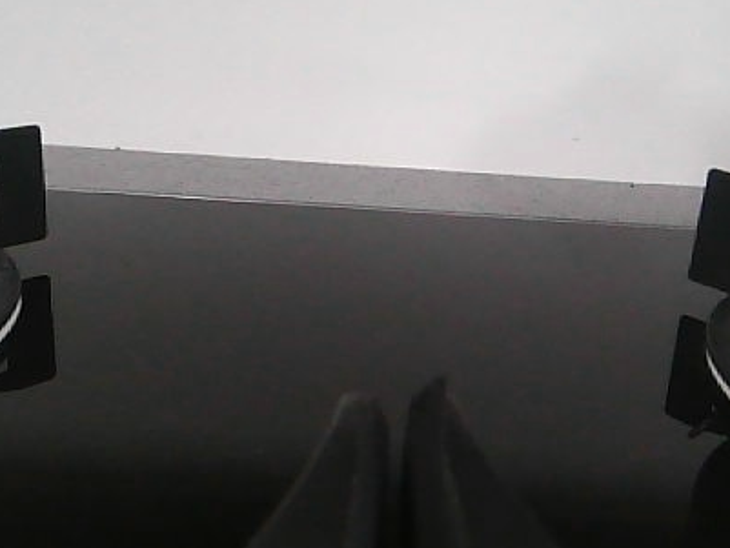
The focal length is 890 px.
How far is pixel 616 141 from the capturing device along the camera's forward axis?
0.548 m

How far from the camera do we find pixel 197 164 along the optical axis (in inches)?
21.46

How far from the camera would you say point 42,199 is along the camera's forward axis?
0.376 meters

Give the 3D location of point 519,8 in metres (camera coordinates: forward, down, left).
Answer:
(0.518, -0.157, -0.091)

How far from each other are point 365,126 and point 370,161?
0.074 feet

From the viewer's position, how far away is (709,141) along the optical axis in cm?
54.6

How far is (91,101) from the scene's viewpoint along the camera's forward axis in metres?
0.550

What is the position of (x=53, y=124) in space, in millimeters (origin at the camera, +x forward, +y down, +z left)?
(557, -92, 191)

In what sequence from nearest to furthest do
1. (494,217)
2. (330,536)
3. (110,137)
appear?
(330,536), (494,217), (110,137)

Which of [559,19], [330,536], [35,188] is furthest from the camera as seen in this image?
[559,19]

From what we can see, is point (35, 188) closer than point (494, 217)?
Yes

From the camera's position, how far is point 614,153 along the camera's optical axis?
0.551 meters

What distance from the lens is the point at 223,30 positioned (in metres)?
0.528

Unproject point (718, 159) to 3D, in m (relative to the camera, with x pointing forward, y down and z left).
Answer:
(0.551, -0.071, -0.220)

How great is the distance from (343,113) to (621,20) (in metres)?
0.176

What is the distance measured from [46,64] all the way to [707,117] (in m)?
0.402

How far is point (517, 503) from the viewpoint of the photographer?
8.6 cm

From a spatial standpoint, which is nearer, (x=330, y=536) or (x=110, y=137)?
(x=330, y=536)

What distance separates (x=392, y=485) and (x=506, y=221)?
0.371 m

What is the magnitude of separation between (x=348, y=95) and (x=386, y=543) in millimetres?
455

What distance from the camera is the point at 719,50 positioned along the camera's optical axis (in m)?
0.523

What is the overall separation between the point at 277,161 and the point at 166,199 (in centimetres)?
9.5
